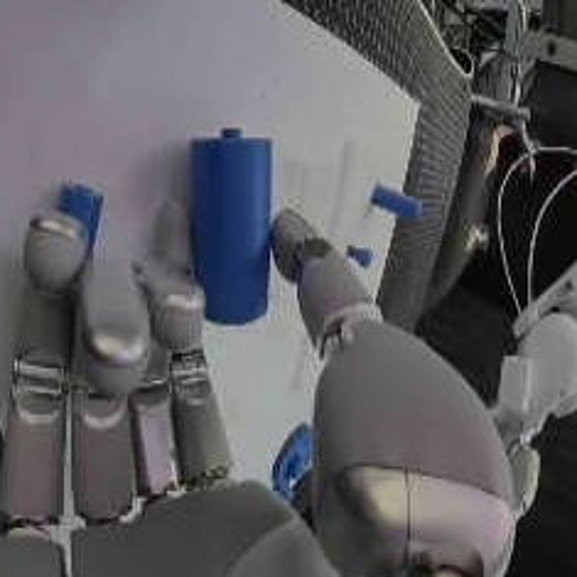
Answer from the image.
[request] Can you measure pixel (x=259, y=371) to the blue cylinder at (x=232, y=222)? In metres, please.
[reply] ~0.130 m
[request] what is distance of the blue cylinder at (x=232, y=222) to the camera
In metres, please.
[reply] ~0.127 m
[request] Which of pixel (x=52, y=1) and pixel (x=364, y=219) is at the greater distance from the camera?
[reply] pixel (x=364, y=219)
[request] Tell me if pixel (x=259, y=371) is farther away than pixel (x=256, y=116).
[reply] yep
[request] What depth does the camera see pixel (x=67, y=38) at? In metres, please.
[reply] ~0.080 m
